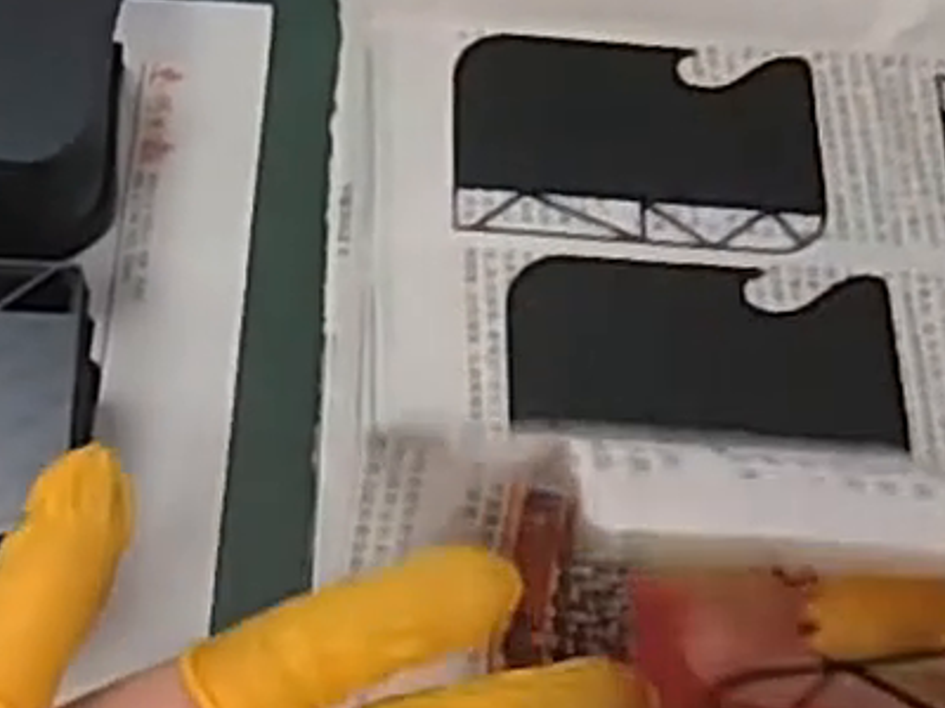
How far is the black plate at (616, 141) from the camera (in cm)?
36.3
